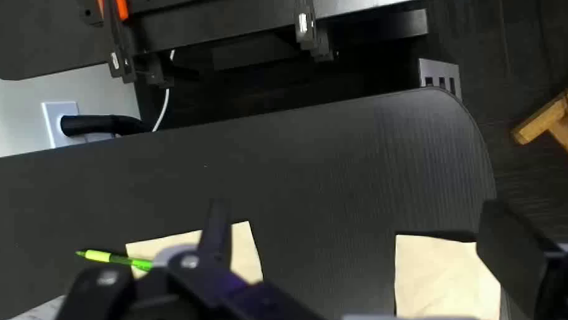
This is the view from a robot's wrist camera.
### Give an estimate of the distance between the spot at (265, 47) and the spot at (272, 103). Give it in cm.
19

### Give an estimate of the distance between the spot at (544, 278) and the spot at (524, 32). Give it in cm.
156

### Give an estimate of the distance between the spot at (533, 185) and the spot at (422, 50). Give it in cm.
56

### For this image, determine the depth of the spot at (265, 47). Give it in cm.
156

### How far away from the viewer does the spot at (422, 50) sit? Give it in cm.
151

